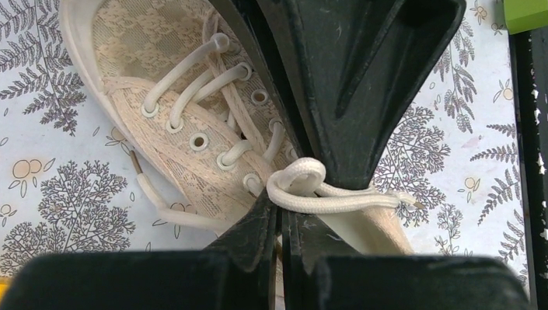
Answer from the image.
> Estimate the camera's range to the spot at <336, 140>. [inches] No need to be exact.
Looks like 4 inches.
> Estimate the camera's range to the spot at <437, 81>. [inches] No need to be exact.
Looks like 9 inches.
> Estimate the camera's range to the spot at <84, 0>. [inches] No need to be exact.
Looks like 7 inches.
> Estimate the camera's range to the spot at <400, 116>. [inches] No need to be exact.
Looks like 5 inches.
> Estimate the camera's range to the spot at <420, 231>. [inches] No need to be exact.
Looks like 8 inches.
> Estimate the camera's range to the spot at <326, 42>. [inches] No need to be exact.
Looks like 4 inches.
